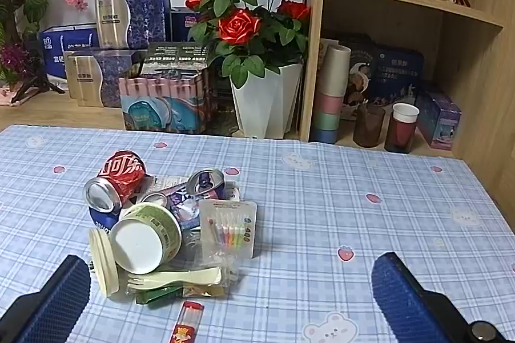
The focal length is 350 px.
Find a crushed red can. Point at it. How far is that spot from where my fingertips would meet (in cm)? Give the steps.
Where the fingertips would meet: pixel (235, 257), depth ≈ 12.9 cm
Crushed red can: pixel (122, 174), depth ≈ 51.2 cm
Forward = object depth − fingertip depth = 51.2 − 12.9 = 38.3 cm
Right of the fingertips ≈ -16.7 cm
Down from the fingertips ≈ -1.5 cm
Distance = √(forward² + right² + down²) = √(38.3² + (-16.7)² + (-1.5)²) = 41.8 cm
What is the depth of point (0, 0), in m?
0.88
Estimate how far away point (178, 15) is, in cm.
93.4
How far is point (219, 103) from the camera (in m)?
0.96
